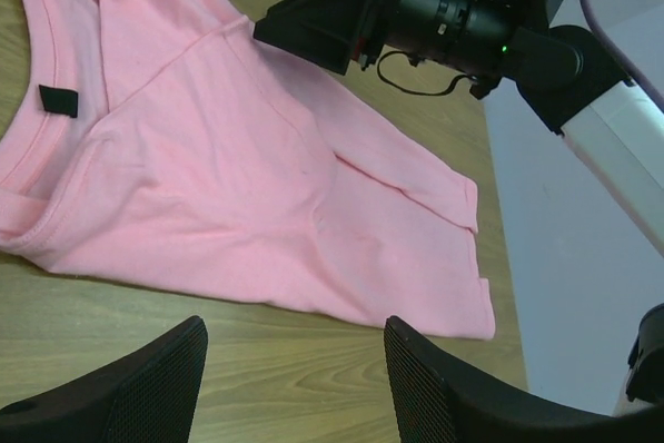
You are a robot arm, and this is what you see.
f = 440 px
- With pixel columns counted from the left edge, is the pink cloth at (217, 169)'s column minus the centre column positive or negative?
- Negative.
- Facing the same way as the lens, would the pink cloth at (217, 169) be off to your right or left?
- Left.
